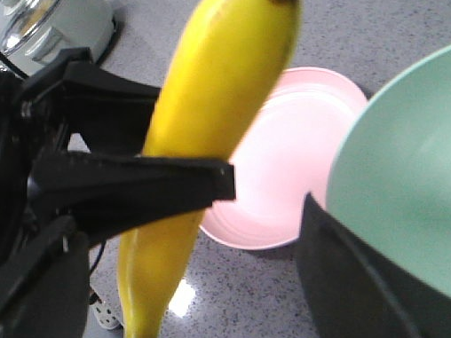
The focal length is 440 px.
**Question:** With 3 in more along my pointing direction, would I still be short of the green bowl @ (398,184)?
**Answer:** Yes.

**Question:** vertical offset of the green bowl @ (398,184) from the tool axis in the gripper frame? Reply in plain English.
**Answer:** In gripper coordinates, the vertical correction needed to align with the green bowl @ (398,184) is 70 mm down.

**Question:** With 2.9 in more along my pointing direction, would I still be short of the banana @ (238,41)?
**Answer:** No.

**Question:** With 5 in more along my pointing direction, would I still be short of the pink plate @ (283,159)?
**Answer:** Yes.

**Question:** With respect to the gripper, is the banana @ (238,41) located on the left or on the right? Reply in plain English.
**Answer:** The lateral correction needed for the banana @ (238,41) is to the right.

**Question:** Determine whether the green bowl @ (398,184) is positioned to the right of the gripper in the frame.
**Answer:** Yes.

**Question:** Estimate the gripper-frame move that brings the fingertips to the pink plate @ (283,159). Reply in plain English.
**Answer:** The fingertips will meet the pink plate @ (283,159) after a gripper-frame move of 96 mm to the right, 113 mm down and 295 mm forward.

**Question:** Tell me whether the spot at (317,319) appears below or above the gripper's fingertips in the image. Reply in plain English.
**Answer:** The spot at (317,319) appears below the gripper's fingertips in the image.

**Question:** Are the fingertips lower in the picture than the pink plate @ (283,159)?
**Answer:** Yes.

